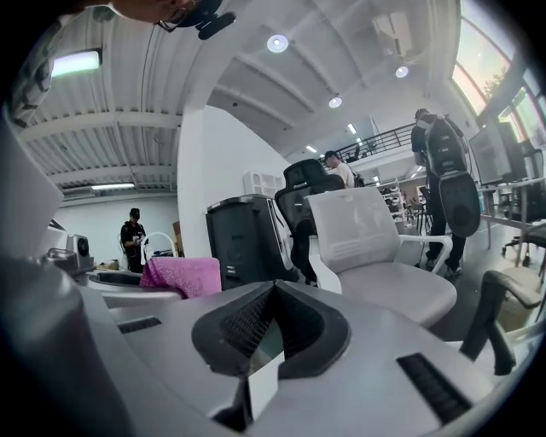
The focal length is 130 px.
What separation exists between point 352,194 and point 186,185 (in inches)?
54.98

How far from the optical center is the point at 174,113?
131.2 centimetres

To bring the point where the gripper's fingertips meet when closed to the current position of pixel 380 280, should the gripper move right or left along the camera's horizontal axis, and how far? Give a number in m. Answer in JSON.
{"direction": "right", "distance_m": 0.457}

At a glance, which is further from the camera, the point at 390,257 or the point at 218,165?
the point at 218,165

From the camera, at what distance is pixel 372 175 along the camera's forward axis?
4.669m

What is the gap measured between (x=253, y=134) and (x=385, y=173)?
5264mm

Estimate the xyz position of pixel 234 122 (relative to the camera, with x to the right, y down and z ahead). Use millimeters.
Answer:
(-947, -2285, 2613)

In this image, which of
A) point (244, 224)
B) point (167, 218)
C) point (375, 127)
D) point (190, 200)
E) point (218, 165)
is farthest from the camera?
point (375, 127)

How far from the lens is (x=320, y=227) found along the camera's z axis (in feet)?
2.016

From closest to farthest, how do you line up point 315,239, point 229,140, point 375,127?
point 315,239 → point 229,140 → point 375,127

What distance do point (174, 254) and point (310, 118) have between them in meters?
7.141

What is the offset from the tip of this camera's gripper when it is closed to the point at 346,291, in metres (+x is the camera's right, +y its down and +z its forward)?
(0.297, 0.240, 0.328)

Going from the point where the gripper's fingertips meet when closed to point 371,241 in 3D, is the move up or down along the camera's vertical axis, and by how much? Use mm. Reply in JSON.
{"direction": "down", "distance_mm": 68}

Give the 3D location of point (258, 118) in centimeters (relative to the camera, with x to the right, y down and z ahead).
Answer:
(-68.8, -436.9, 482.3)

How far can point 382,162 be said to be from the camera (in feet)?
12.405

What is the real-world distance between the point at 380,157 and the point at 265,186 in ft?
14.986

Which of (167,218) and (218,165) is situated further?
(167,218)

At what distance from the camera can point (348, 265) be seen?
23.46 inches

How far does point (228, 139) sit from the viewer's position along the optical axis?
2436mm

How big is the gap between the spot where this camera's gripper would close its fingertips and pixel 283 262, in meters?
1.174

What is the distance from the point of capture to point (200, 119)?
1212mm

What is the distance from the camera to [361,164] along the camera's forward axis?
4304mm

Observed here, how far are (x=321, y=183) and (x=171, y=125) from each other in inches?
84.96

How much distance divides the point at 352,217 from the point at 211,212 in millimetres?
1172

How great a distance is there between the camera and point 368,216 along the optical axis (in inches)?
24.00

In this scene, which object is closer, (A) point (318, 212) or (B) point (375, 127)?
(A) point (318, 212)

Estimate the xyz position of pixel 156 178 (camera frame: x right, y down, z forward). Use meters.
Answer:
(-3.260, -1.088, 2.784)
